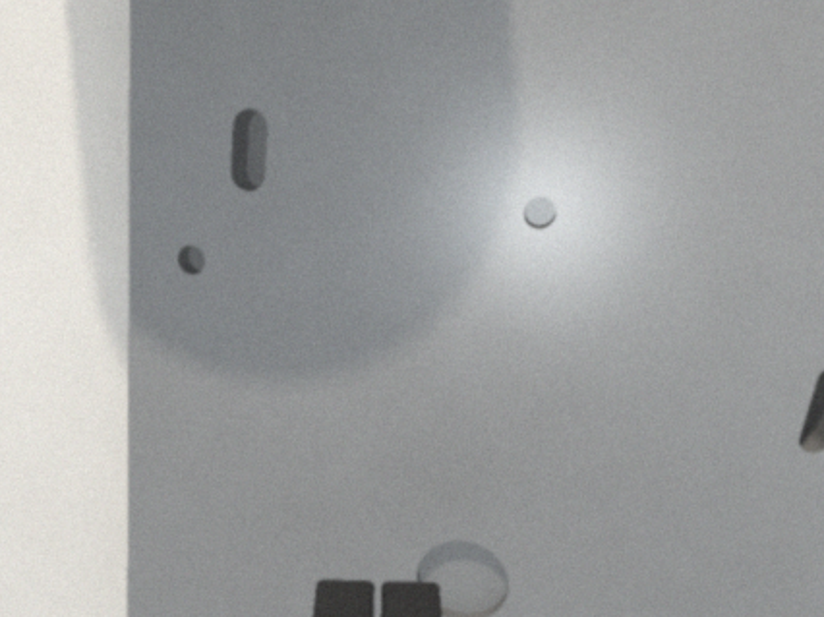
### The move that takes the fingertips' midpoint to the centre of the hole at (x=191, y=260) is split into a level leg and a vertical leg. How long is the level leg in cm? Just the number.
7

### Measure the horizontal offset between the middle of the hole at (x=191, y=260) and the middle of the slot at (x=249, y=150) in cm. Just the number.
2

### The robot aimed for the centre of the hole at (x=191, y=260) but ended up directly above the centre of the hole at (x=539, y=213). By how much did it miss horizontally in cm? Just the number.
6

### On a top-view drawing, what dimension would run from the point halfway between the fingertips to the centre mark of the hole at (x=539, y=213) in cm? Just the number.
7

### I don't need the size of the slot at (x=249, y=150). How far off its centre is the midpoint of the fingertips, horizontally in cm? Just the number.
8

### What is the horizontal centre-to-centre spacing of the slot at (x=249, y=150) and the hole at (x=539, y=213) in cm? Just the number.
5

